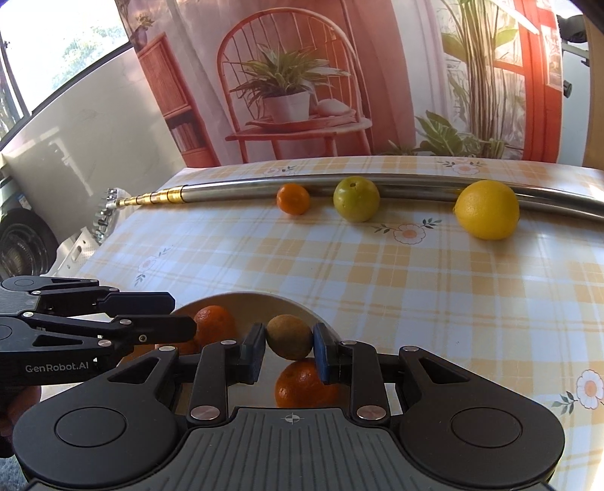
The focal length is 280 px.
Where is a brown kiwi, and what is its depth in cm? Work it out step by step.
Location: (289, 337)
Edges: (288, 314), (290, 360)
Apparent size = √((290 − 288)² + (360 − 314)²) = 46 px
True size ≈ 2.3 cm
Depth = focal length × true size ÷ apparent size = 280 × 2.3 ÷ 46 = 14.0 cm
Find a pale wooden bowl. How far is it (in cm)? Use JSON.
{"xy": [264, 298], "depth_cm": 20.6}
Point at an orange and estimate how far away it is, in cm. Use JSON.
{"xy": [302, 385], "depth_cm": 13.9}
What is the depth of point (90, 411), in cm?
4.7
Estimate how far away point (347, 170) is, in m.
0.38
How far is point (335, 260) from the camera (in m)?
0.26
